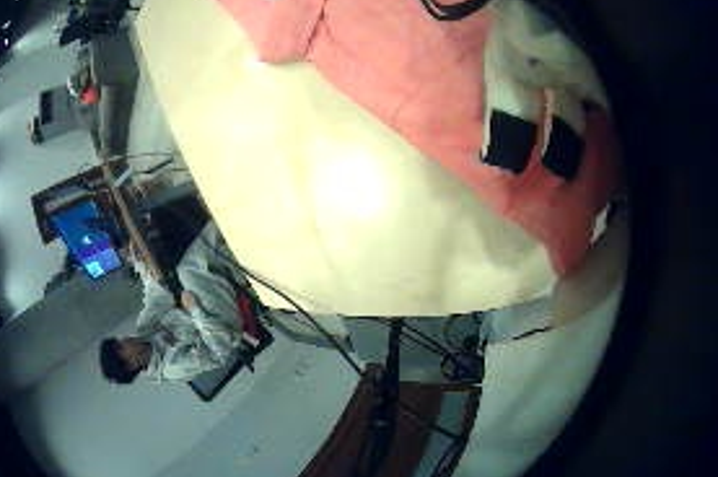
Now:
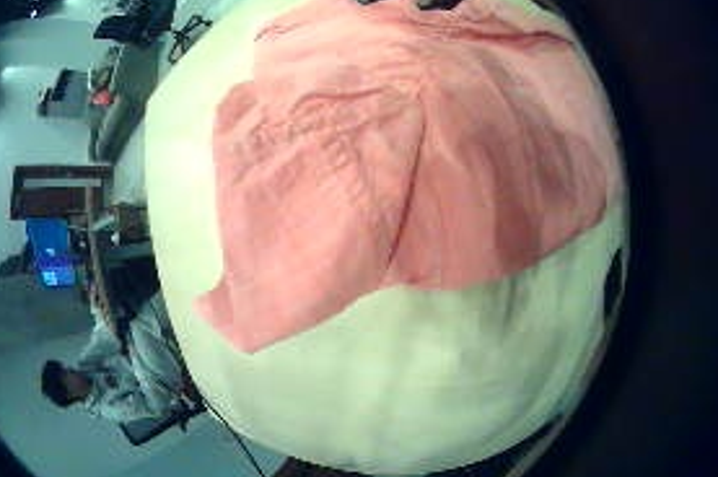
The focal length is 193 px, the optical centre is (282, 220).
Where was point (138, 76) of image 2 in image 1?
[116, 57]
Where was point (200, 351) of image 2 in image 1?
[233, 185]
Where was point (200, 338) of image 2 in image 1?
[229, 162]
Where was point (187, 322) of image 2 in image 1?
[213, 158]
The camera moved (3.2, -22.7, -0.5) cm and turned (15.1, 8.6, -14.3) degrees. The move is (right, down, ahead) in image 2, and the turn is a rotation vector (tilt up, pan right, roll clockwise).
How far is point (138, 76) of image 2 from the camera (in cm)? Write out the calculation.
Same point in image 1: (116, 57)
Lens distortion: too large to triangulate
Estimated depth ≈ 174.5 cm
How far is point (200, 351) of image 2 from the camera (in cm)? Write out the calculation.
Same point in image 1: (233, 185)
Lens distortion: too large to triangulate
Estimated depth ≈ 28.0 cm
